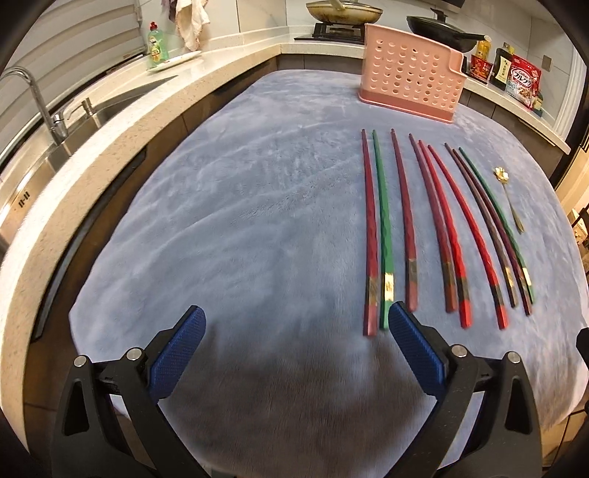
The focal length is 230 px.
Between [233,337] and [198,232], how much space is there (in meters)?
0.091

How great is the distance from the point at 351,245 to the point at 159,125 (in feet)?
0.999

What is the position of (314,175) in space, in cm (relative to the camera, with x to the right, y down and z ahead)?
(1.9, -6.0, 20.9)

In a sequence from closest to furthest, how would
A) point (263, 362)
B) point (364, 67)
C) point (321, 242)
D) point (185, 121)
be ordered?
point (263, 362), point (321, 242), point (364, 67), point (185, 121)

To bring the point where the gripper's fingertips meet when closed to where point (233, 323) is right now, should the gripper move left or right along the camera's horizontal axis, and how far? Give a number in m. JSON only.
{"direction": "left", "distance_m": 0.040}

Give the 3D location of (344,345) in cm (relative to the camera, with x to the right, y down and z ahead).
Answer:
(3.0, 6.6, 12.7)

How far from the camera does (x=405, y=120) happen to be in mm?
291

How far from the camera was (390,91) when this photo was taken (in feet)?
0.963

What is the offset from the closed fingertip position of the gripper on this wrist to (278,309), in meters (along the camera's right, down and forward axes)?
(-0.011, 0.011, 0.011)

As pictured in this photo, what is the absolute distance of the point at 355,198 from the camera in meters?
0.193

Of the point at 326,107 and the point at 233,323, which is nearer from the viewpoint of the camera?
the point at 233,323

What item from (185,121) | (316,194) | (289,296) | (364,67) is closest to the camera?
(289,296)

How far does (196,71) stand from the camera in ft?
1.126

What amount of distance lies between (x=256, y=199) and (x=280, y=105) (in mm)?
210

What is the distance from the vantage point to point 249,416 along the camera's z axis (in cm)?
10.2

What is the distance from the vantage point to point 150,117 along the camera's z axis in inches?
9.06

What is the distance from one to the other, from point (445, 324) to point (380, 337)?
5.4 centimetres

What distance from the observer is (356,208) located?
18.6 centimetres

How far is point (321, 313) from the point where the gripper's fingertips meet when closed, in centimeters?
2.3

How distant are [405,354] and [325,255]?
0.091 metres

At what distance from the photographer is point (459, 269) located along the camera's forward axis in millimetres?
148

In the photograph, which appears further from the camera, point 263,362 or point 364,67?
point 364,67

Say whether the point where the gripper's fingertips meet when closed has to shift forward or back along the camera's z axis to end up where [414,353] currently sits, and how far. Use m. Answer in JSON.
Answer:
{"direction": "back", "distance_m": 0.052}

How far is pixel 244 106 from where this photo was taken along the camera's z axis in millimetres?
314

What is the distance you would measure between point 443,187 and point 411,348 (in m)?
0.195

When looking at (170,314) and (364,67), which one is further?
(364,67)

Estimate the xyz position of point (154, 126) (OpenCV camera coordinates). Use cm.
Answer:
(-19.8, -15.8, 24.4)
